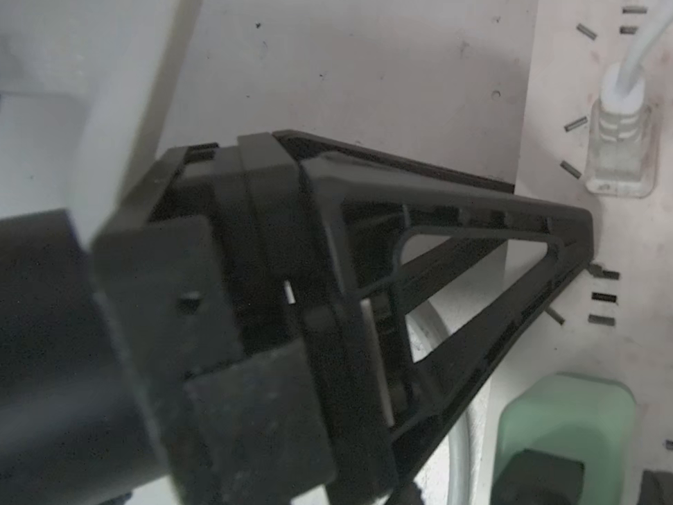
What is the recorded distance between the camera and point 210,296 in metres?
0.08

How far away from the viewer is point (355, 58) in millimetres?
202

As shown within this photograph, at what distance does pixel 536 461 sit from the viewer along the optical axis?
0.09 m

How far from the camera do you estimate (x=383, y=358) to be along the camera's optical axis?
10.2 cm

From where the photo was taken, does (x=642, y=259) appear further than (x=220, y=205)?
Yes

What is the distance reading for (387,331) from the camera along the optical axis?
0.10m

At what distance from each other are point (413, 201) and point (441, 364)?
40 mm

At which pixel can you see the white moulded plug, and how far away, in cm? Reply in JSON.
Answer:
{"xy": [619, 145], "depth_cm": 11.5}

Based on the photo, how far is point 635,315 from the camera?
12.4cm

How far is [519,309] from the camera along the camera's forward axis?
0.12m

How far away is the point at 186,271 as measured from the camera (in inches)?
3.16

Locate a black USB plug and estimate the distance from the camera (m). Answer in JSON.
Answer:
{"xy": [539, 471], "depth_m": 0.092}

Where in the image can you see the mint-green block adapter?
(563, 405)

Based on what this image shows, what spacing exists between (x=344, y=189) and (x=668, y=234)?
102 mm

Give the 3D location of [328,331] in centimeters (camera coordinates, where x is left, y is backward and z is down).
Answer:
(0.0, -9.3, 1.4)

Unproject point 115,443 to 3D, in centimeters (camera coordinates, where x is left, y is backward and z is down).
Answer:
(3.7, -10.2, 3.2)

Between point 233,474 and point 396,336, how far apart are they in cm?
3.6

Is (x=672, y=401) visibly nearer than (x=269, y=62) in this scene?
Yes

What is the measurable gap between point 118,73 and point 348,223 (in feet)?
0.14

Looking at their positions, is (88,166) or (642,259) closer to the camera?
(88,166)
